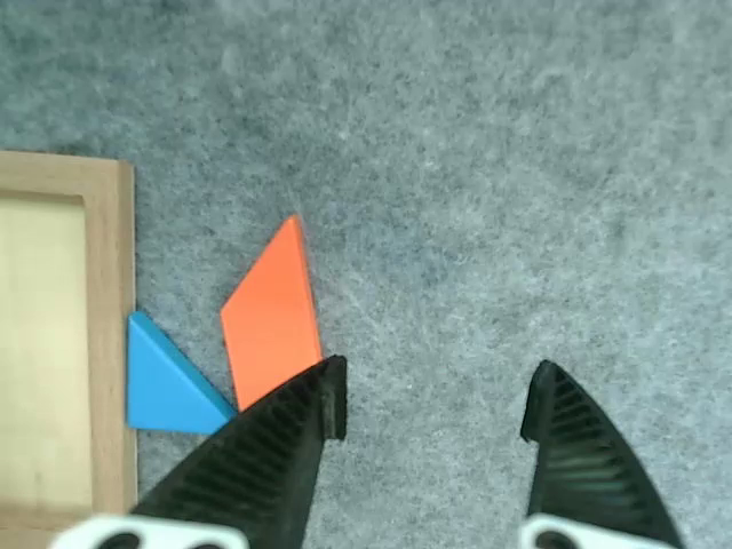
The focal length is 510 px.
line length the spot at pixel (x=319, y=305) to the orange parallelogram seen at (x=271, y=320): 0.015 m.
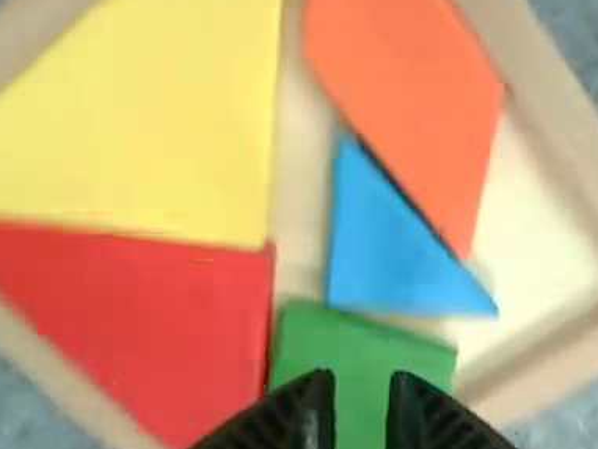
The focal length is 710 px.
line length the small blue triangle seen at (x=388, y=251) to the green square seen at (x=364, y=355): 0.024 m.
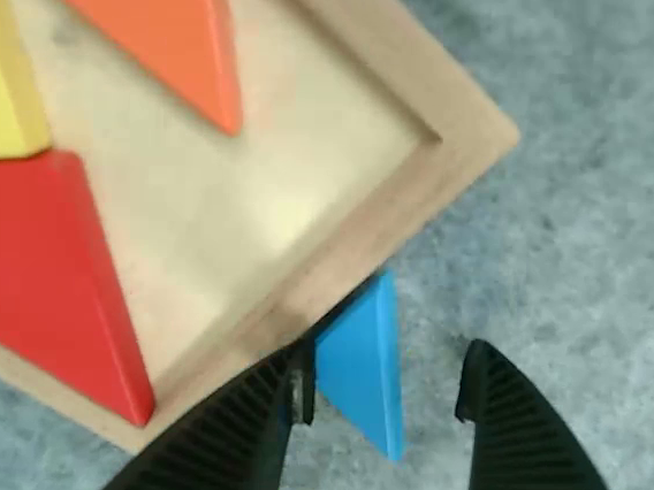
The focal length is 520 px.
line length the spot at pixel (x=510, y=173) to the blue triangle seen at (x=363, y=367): 0.053 m.
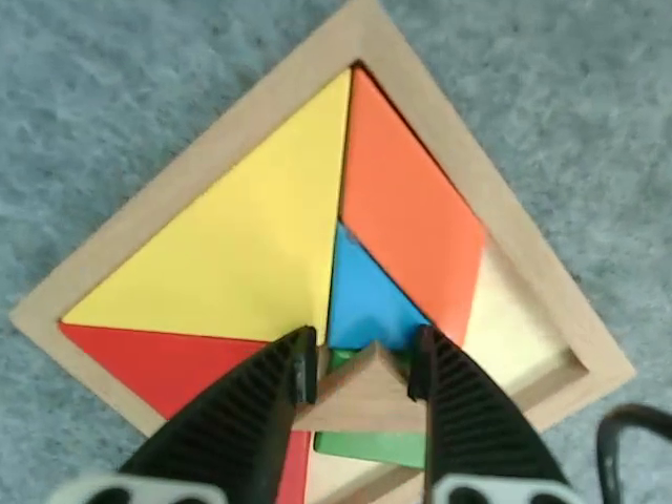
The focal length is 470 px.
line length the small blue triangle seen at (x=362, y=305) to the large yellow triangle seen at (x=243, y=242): 0.034 m.
